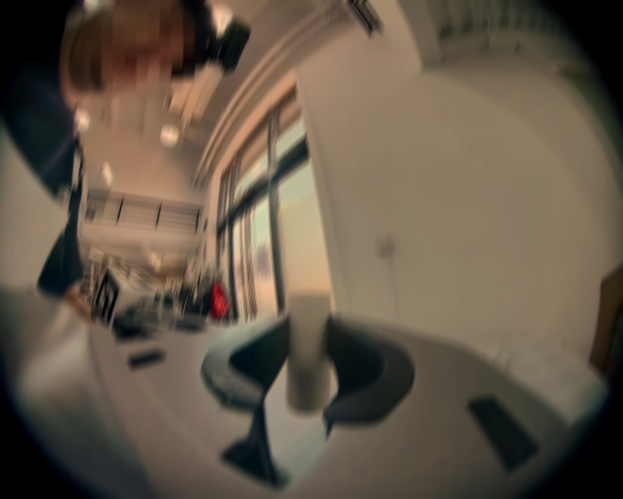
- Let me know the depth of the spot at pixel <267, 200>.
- 7.0 ft
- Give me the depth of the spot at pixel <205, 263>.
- 10.7 ft
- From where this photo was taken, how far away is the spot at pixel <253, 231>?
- 7.7 ft
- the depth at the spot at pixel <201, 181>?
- 13.0 ft
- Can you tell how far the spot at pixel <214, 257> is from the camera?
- 11.1 ft
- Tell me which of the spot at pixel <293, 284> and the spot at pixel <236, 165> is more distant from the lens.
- The spot at pixel <236, 165>
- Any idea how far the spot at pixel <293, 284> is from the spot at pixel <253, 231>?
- 4.0 ft
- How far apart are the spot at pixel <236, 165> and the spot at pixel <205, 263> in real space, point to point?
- 8.7 ft
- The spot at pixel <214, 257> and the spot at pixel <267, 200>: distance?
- 8.0 ft
